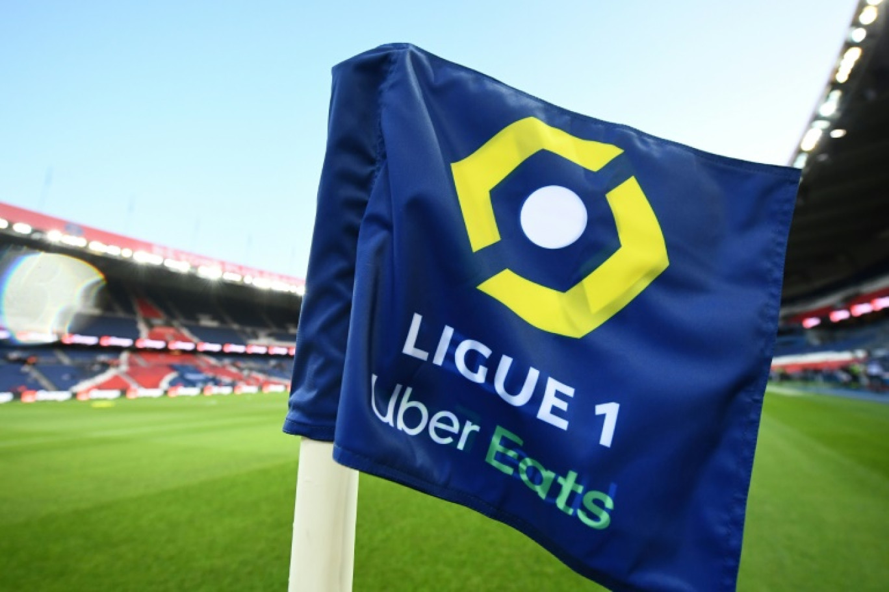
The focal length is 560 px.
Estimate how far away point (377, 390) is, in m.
0.439
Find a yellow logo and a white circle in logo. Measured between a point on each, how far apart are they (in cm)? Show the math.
Yellow logo: at (602, 279), depth ≈ 45.8 cm
White circle in logo: at (553, 217), depth ≈ 46.8 cm
Offset in the image plane ≈ 6.5 cm
Depth offset = 46.8 - 45.8 = 1.0 cm
Distance = sqrt(offset in the image plane^2 + depth offset^2) = sqrt(6.5^2 + 1.0^2) = 6.6 cm
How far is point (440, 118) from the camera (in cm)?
46.8
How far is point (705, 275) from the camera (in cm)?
45.4
